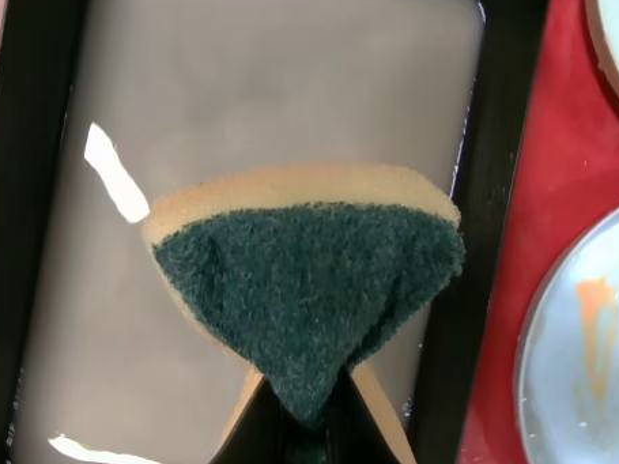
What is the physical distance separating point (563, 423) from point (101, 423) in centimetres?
21.3

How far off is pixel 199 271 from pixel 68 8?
0.17 metres

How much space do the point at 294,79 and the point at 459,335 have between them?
129mm

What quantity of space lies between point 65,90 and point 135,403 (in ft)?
0.46

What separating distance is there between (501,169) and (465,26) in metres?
0.07

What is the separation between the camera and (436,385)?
0.19m

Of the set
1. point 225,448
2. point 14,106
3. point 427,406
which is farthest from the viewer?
point 427,406

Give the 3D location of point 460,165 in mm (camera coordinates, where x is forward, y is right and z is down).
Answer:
(198, 68, -30)

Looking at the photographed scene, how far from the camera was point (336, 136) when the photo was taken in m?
0.20

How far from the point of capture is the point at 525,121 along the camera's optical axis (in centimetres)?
16.2

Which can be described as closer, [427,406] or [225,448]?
[225,448]

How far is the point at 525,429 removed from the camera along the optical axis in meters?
0.20

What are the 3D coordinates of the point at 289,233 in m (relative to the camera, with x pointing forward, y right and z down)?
(0.069, -0.003, 0.000)

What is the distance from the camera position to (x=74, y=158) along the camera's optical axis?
0.19m

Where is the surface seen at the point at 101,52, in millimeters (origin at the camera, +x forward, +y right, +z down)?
(189, -90, -77)

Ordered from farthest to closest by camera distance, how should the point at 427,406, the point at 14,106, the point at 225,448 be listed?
the point at 427,406 > the point at 14,106 > the point at 225,448

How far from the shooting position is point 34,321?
19.1cm

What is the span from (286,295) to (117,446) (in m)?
0.17

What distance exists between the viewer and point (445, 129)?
199 millimetres

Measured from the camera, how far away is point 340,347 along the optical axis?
0.07 meters

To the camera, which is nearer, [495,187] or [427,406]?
[495,187]

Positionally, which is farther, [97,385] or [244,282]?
[97,385]

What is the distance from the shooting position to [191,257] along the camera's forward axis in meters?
0.07
